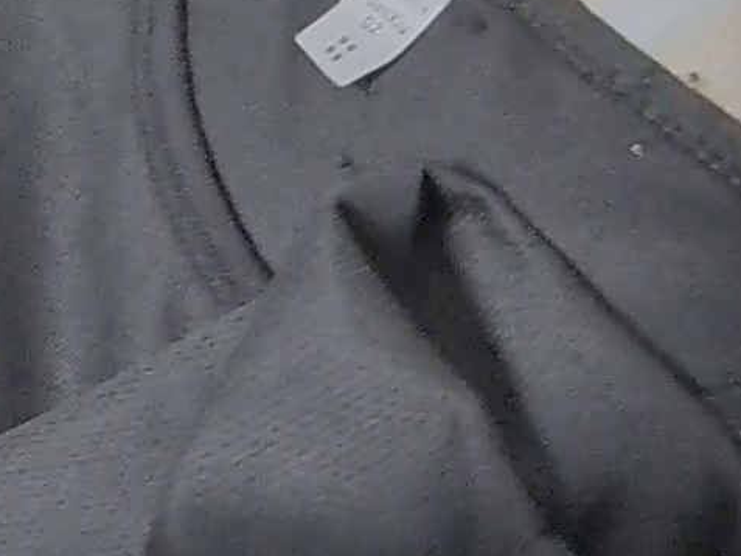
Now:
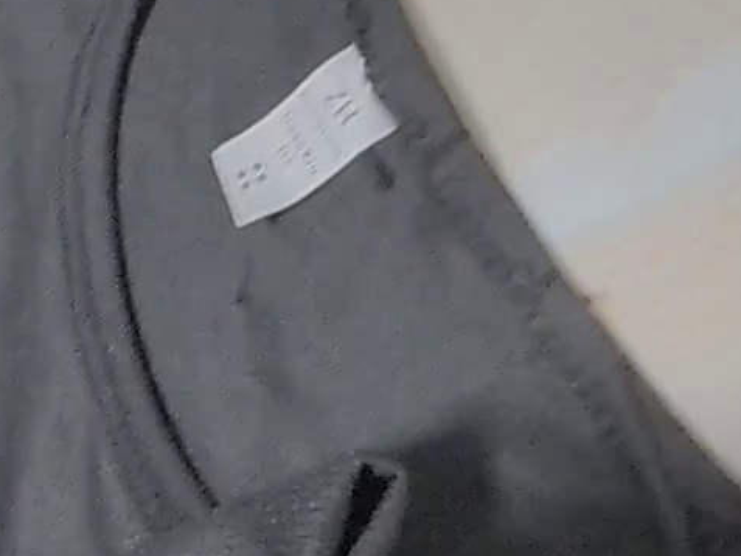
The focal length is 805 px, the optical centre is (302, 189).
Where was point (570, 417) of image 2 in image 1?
[701, 185]
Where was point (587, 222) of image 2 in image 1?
[673, 23]
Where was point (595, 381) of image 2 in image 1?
[717, 148]
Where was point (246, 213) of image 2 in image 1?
[342, 79]
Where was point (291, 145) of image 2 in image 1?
[375, 14]
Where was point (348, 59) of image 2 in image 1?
out of view
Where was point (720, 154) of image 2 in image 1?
out of view
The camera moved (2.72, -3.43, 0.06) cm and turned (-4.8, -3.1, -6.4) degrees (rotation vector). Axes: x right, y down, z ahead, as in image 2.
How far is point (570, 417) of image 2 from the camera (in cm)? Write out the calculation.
Match in image 1: (701, 185)
Lens distortion: too large to triangulate
Depth ~ 10.5 cm
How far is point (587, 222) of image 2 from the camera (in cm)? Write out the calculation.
Match in image 1: (673, 23)
Lens distortion: too large to triangulate
Depth ~ 11.4 cm
